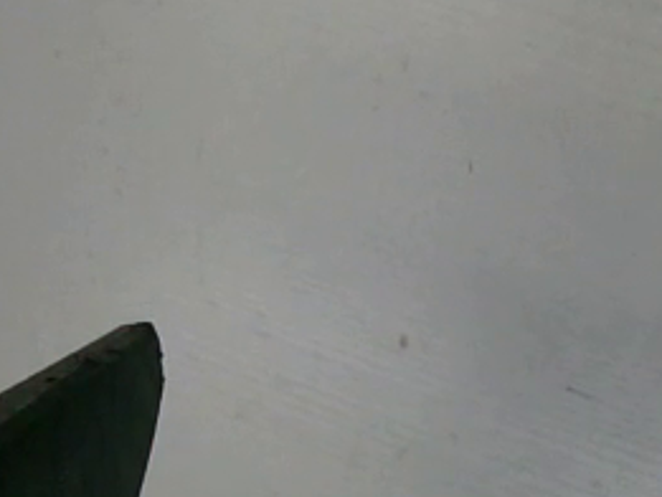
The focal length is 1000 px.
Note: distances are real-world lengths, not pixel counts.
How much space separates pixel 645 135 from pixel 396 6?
9.4 centimetres

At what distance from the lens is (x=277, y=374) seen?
0.36 m

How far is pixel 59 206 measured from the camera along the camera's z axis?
0.40m

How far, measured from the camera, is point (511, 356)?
0.32 metres

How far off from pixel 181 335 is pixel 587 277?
153 millimetres

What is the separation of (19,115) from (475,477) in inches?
8.83

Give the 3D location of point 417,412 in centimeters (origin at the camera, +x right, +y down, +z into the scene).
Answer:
(3.0, 5.5, 34.0)

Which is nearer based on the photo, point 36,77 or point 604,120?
point 604,120

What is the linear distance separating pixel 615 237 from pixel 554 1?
7.7cm

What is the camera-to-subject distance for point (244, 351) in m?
0.37

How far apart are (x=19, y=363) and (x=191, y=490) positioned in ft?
0.29

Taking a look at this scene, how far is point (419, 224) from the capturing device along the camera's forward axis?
1.097 feet

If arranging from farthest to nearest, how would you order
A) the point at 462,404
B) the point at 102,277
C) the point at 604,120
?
the point at 102,277, the point at 462,404, the point at 604,120

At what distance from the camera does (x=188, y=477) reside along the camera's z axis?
15.09 inches

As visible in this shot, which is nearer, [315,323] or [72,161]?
[315,323]

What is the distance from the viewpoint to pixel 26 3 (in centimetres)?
39.9

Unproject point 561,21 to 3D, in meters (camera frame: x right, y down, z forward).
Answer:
(0.073, -0.072, 0.307)

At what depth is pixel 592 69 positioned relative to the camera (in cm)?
30.4

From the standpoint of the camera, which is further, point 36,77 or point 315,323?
point 36,77

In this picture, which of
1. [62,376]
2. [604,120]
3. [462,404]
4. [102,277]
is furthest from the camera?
[102,277]

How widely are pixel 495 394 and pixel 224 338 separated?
103 mm

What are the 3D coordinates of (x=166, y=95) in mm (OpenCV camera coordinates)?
(-59, -57, 375)

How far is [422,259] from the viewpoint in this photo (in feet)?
1.10
